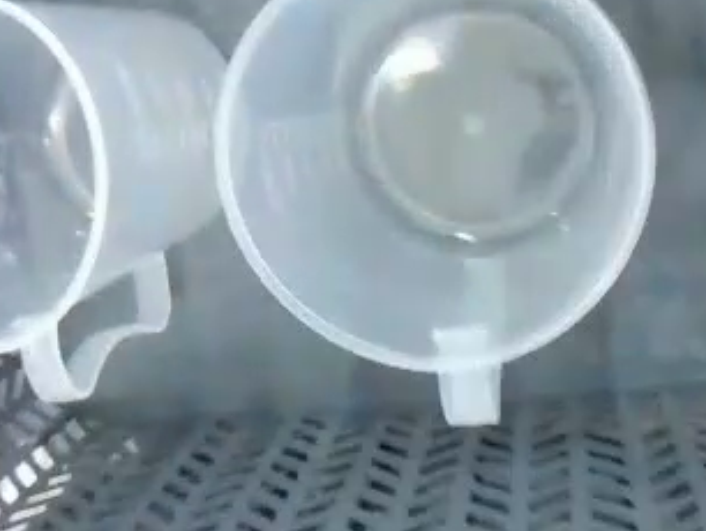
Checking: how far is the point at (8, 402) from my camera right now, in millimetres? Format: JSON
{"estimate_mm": 309}
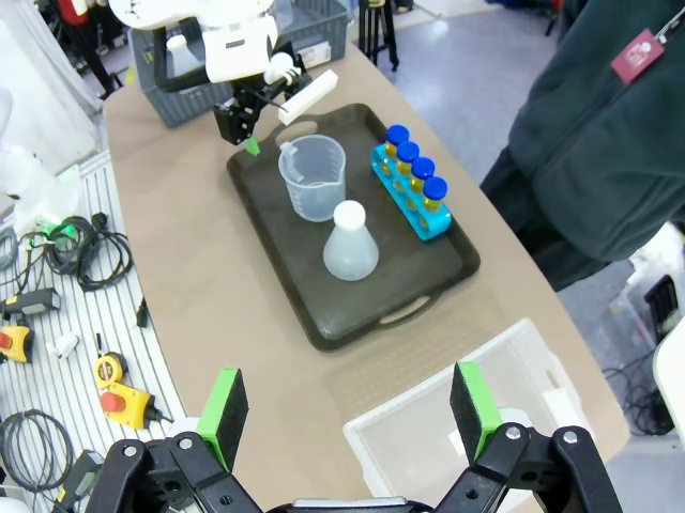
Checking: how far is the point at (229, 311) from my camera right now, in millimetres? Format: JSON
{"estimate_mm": 584}
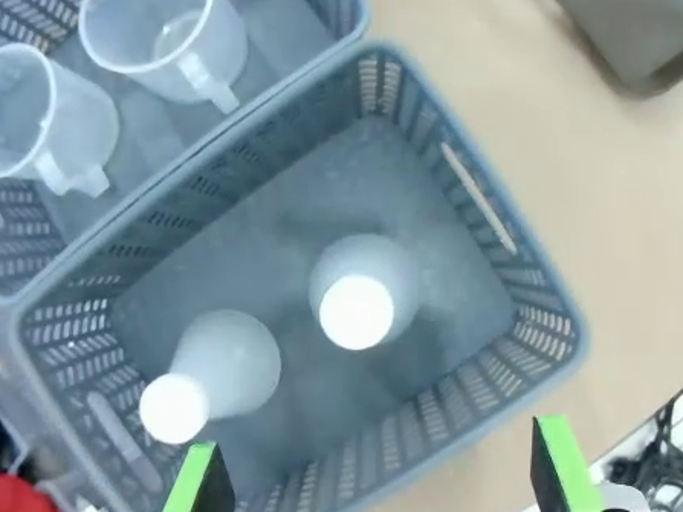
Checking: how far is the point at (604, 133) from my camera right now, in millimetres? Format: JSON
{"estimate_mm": 415}
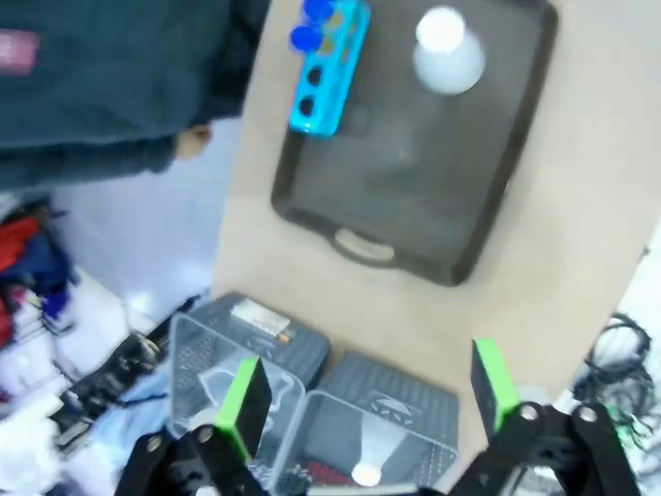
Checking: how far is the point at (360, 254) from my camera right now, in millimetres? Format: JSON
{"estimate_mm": 520}
